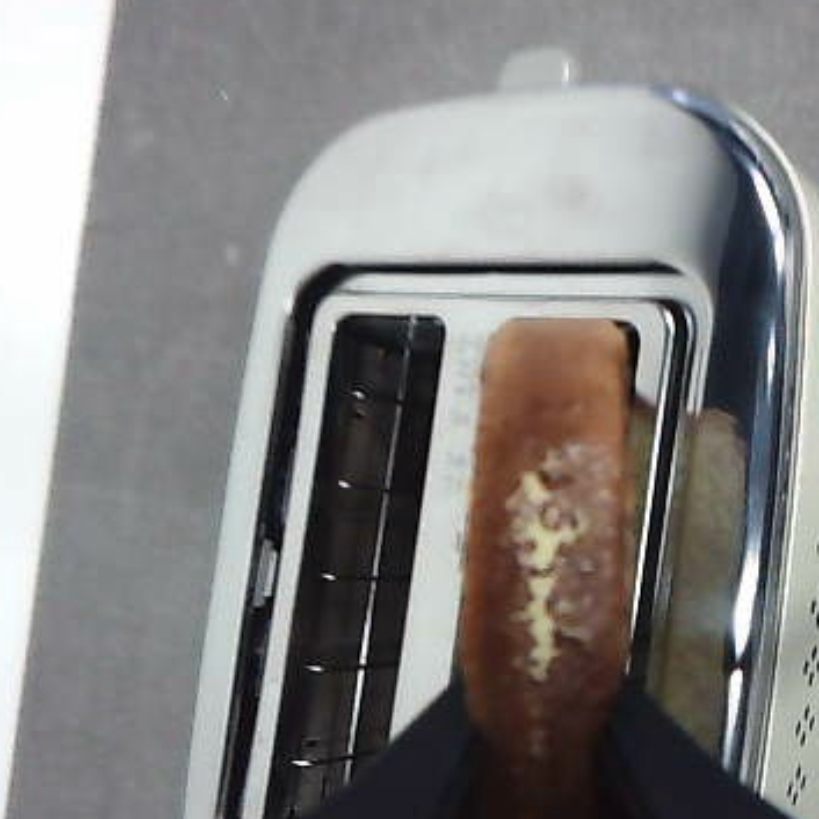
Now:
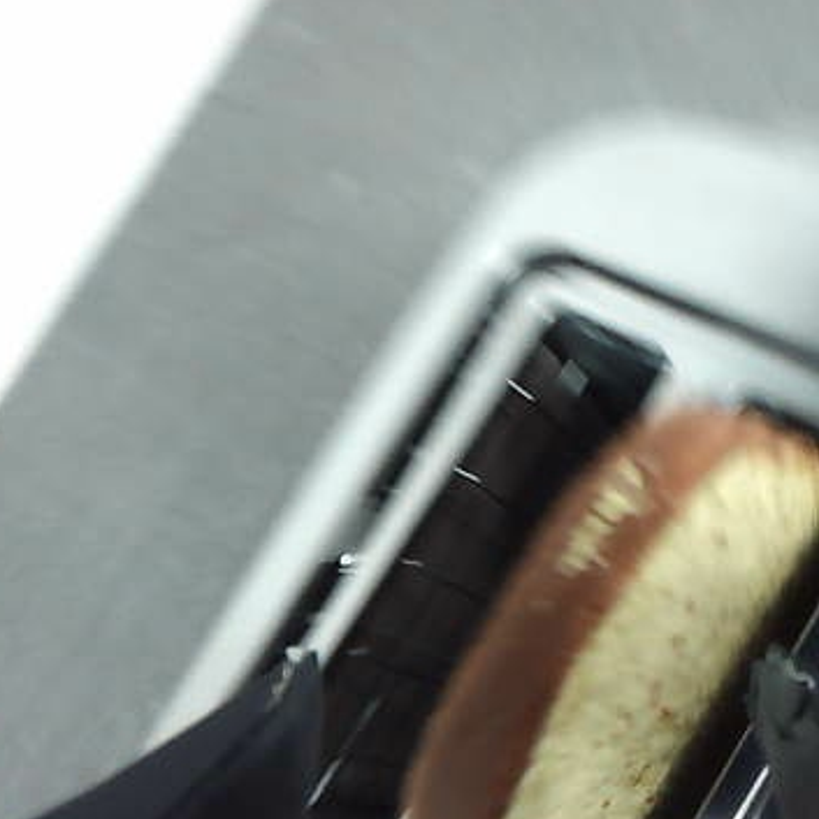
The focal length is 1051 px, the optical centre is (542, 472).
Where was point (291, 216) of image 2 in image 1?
[201, 304]
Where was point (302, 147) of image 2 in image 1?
[186, 239]
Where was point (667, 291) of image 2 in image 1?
[420, 263]
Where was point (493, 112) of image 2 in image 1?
[327, 135]
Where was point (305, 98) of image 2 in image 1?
[171, 195]
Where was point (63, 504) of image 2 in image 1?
[125, 631]
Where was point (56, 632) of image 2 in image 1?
[163, 740]
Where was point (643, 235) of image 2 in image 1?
[386, 222]
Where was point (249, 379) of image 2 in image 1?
[225, 461]
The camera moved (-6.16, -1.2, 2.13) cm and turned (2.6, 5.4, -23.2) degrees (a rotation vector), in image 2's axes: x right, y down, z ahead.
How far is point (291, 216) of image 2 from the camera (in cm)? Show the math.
In image 1: (201, 304)
Lens distortion: small
Without the rotation = (201, 304) rotated by (-2.6, -5.4, 23.2) degrees = (182, 204)
Parallax in x = 182 - 291 = -109 px
Pixels from centre = 182 - 542 = -360 px
Depth = (focal length × move right - pixels from centre × move ahead) / parallax = (1051 × (-6.16) - (-360) × 2.13) / (-109) = (-6474.16 - (-766.8)) / (-109) = -5707.36 / (-109) = 52.4 cm
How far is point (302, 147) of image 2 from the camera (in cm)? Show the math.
In image 1: (186, 239)
Lens distortion: small
Without the rotation = (186, 239) rotated by (-2.6, -5.4, 23.2) degrees = (195, 137)
Parallax in x = 195 - 302 = -107 px
Pixels from centre = 195 - 542 = -347 px
Depth = (focal length × move right - pixels from centre × move ahead) / parallax = (1051 × (-6.16) - (-347) × 2.13) / (-107) = (-6474.16 - (-739.11)) / (-107) = -5735.05 / (-107) = 53.6 cm
